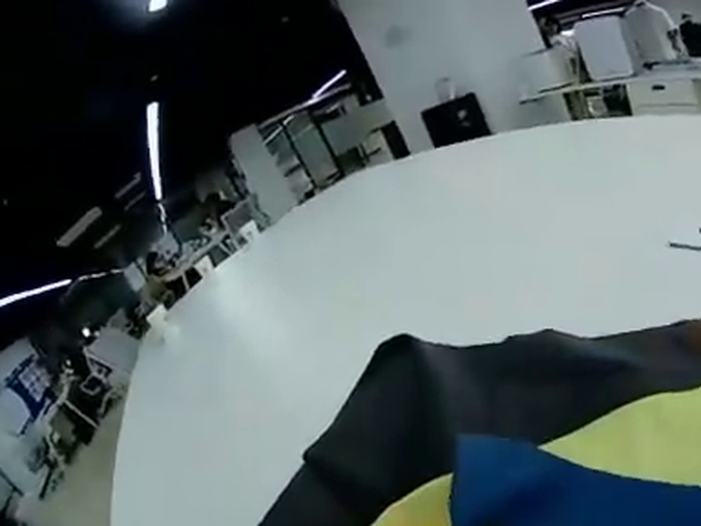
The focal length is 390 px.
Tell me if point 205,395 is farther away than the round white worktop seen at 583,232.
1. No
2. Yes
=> 2.
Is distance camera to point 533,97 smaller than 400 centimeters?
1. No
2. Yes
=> 2.
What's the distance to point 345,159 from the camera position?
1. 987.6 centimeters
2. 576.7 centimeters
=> 2.
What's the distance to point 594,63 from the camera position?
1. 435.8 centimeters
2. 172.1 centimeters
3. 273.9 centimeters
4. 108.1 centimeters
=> 2.
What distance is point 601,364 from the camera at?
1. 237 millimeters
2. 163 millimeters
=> 2.
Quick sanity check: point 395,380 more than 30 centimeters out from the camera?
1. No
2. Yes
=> 1.
